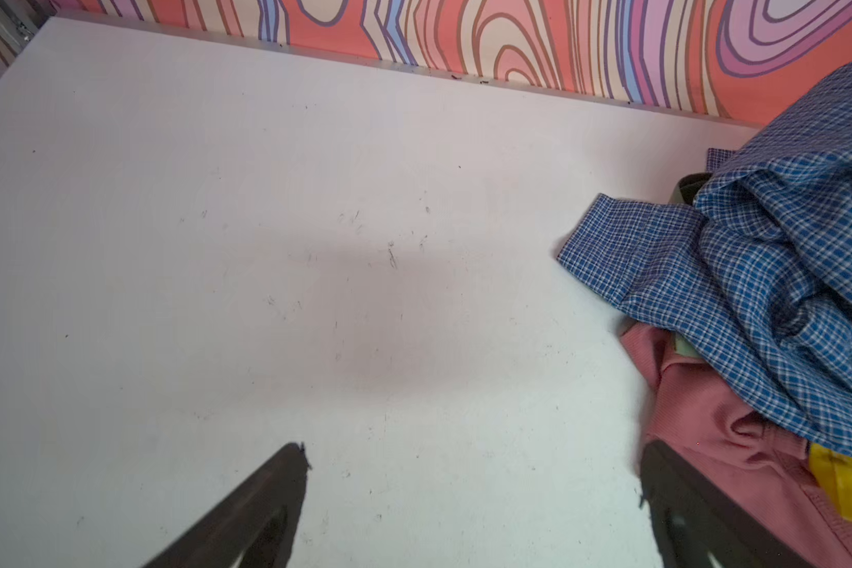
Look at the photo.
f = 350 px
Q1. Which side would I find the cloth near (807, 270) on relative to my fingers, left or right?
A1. Right.

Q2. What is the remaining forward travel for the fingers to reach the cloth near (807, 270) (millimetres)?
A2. Approx. 128 mm.

